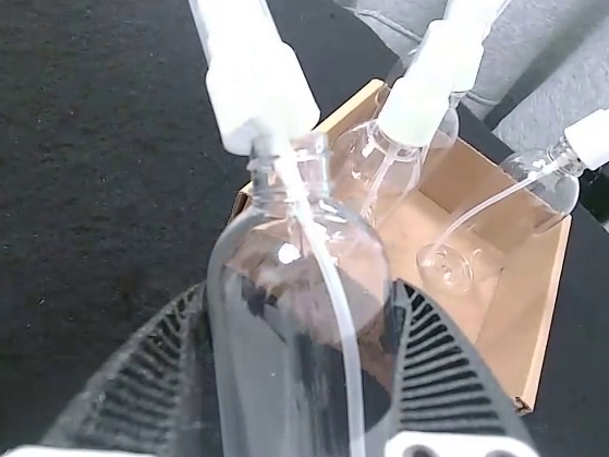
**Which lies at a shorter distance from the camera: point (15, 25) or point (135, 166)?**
point (135, 166)

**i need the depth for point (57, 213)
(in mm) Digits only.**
249

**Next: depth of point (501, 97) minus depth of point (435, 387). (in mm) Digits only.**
567

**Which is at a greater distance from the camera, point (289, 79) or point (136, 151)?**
point (136, 151)

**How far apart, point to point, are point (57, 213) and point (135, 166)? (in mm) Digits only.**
55

